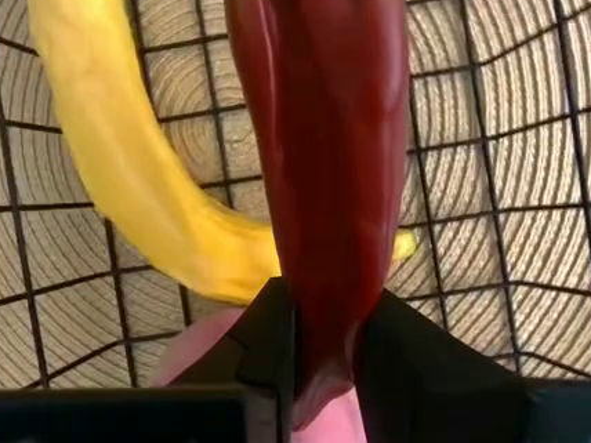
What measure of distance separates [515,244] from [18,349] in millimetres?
205

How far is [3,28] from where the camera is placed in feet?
0.554

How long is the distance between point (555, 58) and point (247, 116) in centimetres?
11.9

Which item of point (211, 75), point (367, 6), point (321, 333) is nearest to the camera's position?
point (367, 6)

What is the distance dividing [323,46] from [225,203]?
4.50 inches

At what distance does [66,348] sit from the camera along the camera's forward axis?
179 mm

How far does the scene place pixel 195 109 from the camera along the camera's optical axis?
6.72 inches

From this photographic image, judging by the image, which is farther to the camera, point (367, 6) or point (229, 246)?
point (229, 246)

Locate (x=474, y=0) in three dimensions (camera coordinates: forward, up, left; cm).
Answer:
(17.0, 8.4, -6.8)

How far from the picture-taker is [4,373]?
0.593ft

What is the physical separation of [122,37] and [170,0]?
4.6 centimetres

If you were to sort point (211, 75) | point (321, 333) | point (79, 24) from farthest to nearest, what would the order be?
1. point (211, 75)
2. point (79, 24)
3. point (321, 333)

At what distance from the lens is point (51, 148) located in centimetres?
17.1

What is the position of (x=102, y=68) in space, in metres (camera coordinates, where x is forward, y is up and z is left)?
(0.130, 0.046, 0.057)

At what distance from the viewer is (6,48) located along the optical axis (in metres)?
0.169

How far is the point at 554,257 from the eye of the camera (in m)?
0.174

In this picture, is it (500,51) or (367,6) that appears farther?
(500,51)

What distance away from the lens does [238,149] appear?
6.77 inches

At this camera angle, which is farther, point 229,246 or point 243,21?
point 229,246

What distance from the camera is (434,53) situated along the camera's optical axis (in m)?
0.171

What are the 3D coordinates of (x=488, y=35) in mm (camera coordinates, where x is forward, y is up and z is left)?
(171, 71, -73)

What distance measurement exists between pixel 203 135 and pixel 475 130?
4.12 inches

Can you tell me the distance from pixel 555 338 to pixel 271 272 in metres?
0.118
